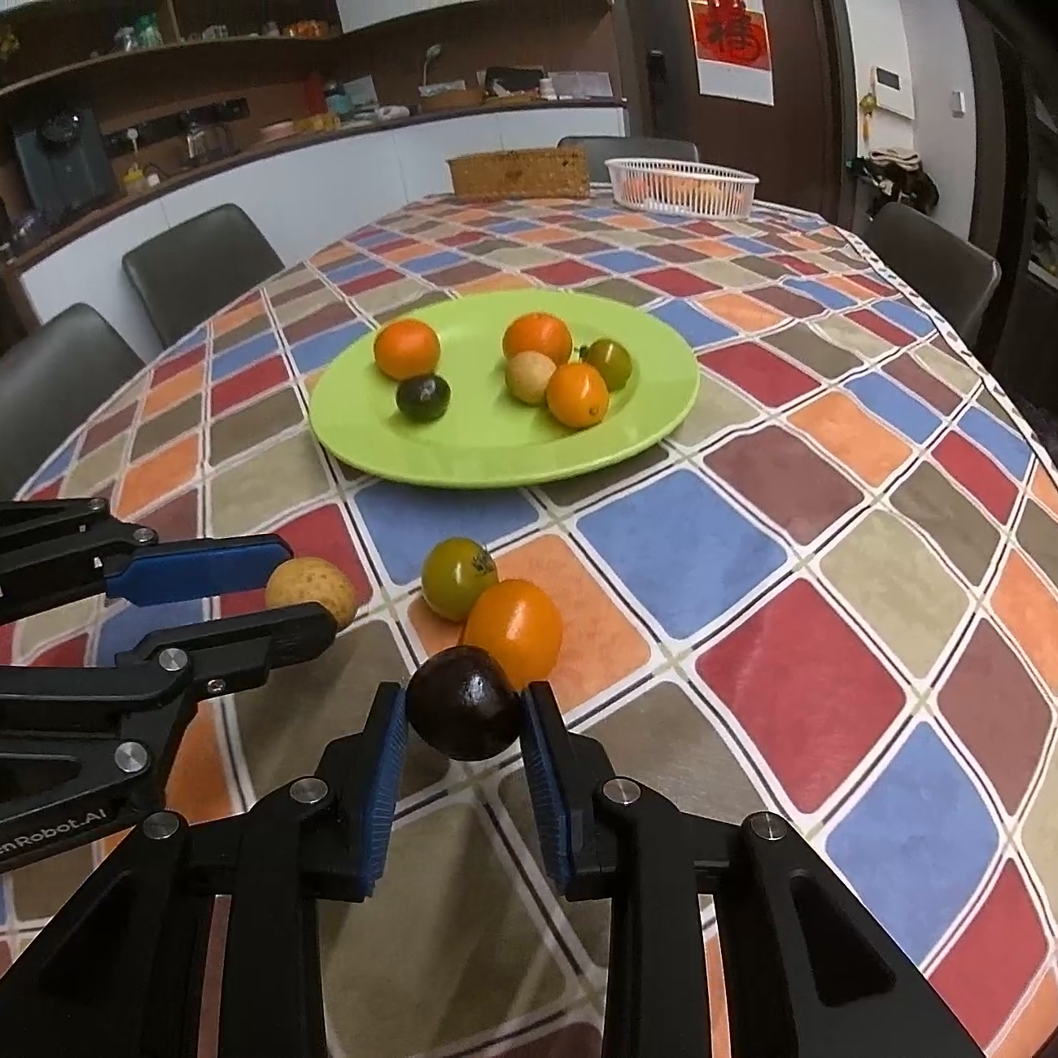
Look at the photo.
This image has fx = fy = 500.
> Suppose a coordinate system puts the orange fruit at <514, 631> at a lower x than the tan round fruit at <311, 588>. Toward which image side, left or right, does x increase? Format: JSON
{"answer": "left"}
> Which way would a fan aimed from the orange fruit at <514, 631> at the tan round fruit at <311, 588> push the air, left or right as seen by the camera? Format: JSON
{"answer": "left"}
